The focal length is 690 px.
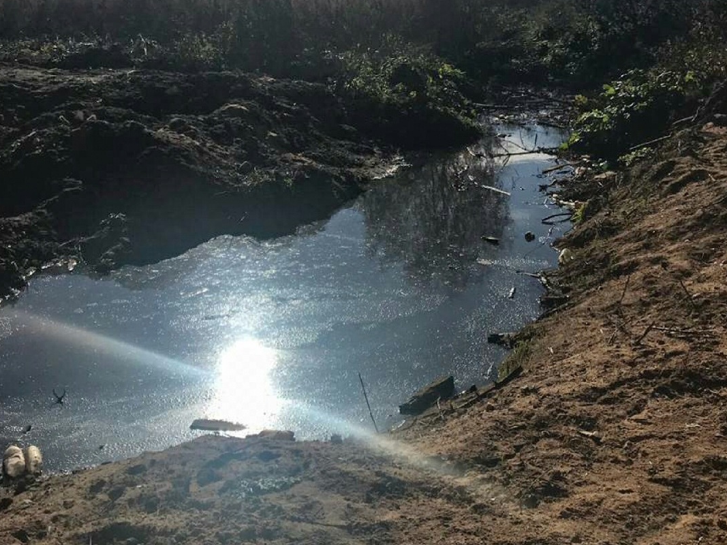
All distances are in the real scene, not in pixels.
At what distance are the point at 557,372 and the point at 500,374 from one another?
95cm

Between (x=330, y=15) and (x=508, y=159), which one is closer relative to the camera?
(x=508, y=159)

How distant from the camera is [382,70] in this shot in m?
16.3

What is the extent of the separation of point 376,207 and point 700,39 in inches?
311

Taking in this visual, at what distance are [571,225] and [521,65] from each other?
1124 cm

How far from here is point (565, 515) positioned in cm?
379

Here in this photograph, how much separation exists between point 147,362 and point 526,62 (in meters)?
16.3

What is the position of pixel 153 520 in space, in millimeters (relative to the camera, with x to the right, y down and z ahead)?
(-1247, 1471, 4061)

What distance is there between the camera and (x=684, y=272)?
641 centimetres

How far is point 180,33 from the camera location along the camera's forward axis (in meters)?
17.5

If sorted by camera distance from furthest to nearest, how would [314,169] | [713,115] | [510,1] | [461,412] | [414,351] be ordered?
1. [510,1]
2. [314,169]
3. [713,115]
4. [414,351]
5. [461,412]

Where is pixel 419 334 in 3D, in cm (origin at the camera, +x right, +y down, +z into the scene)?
(63, 70, 777)

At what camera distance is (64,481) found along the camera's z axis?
5190 millimetres

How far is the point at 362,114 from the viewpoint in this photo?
15.1 m

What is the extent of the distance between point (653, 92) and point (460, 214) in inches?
169

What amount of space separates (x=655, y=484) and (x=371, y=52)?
52.6ft

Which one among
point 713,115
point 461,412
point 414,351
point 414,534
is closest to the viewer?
point 414,534

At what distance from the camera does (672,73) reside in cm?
1253

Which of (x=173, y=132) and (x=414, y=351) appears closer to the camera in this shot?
(x=414, y=351)

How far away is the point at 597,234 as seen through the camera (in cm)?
879

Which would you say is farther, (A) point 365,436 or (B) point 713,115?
(B) point 713,115

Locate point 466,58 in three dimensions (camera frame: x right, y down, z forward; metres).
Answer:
(3.06, -6.36, 20.43)

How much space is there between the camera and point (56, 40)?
631 inches
